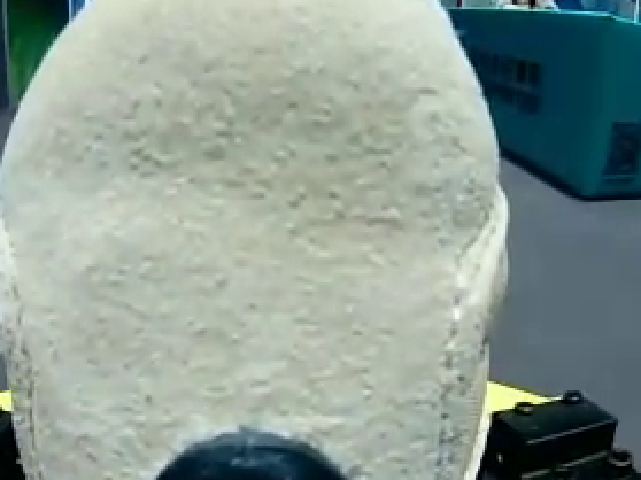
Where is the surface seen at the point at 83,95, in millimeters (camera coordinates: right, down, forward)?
(-27, -16, 49)

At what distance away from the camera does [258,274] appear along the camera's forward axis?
0.053 meters

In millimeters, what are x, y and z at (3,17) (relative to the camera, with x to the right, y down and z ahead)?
(-2960, -2094, 3544)

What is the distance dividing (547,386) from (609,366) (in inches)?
1.37

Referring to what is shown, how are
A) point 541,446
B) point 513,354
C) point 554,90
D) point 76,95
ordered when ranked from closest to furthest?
point 76,95 → point 541,446 → point 513,354 → point 554,90

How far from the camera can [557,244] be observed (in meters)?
0.266

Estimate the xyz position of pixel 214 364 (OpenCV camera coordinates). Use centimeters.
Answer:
(-1.1, 1.4, 5.2)

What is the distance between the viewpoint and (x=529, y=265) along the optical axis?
243 mm

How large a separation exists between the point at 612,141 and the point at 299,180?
0.355 meters

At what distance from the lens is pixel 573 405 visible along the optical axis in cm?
8.3

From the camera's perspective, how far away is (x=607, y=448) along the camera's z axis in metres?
0.073

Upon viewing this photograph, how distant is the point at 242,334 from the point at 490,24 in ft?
1.605

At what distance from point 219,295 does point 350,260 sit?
0.59 inches

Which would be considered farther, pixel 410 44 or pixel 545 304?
pixel 545 304

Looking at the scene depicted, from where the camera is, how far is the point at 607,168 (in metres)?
0.328

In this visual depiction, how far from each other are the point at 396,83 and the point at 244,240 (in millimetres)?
25

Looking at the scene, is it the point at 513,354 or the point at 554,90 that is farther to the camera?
the point at 554,90

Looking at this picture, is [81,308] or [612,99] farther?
[612,99]

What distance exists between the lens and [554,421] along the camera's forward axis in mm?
78

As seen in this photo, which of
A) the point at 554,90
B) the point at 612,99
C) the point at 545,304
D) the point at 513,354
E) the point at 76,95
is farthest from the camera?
the point at 554,90

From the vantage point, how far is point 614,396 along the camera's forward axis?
0.492 feet

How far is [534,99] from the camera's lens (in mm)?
392

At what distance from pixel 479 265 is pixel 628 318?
0.617ft
